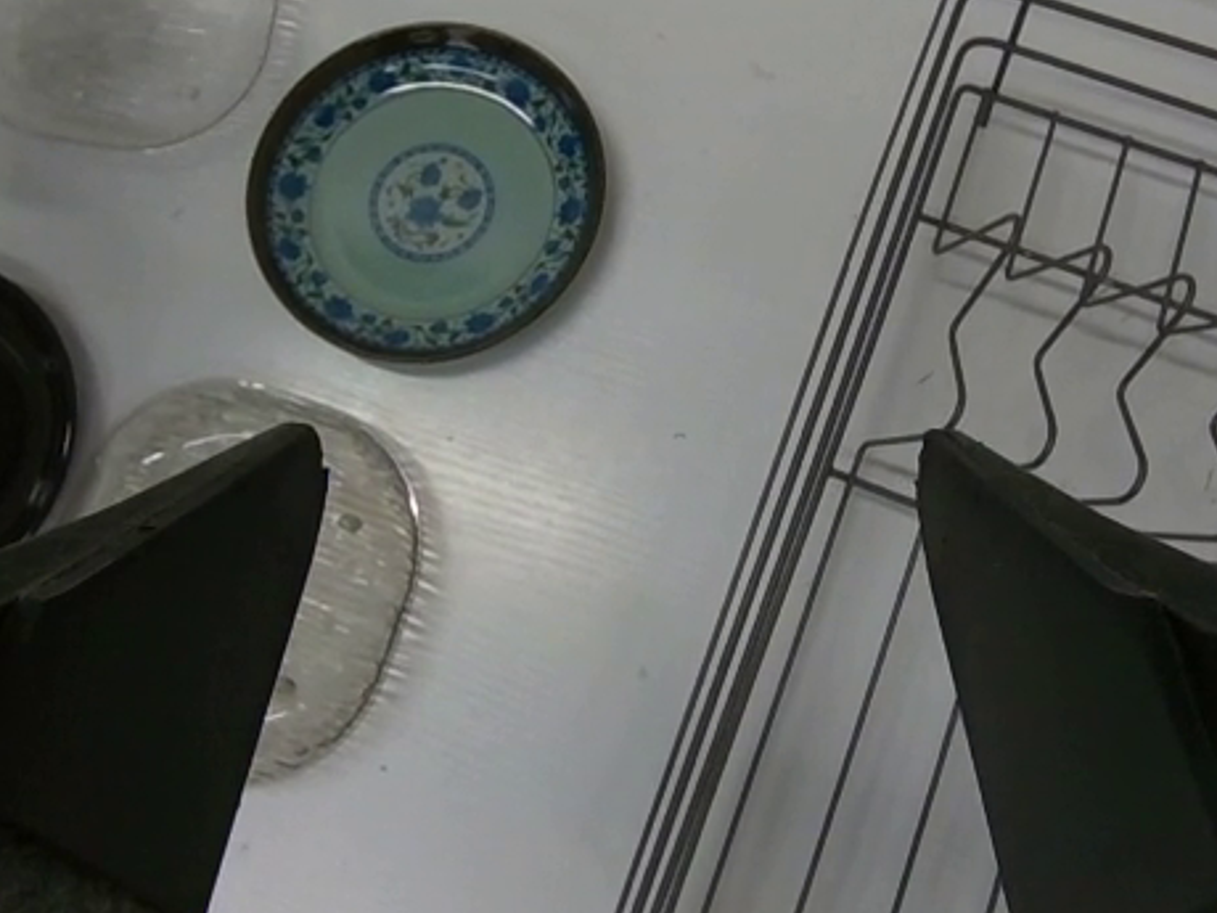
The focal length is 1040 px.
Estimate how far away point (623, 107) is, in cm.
45.1
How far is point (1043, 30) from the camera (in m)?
0.453
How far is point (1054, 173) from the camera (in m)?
0.436
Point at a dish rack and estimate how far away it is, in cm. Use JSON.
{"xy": [1157, 258], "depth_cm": 42.6}
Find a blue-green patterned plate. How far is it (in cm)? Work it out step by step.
Location: (429, 168)
Endpoints: (250, 191), (604, 191)
Size in pixels = 604 - 250 = 354 px
Physical size: about 14.9 cm
Depth = focal length * physical size / size in pixels = 1040 * 14.9 / 354 = 43.8 cm
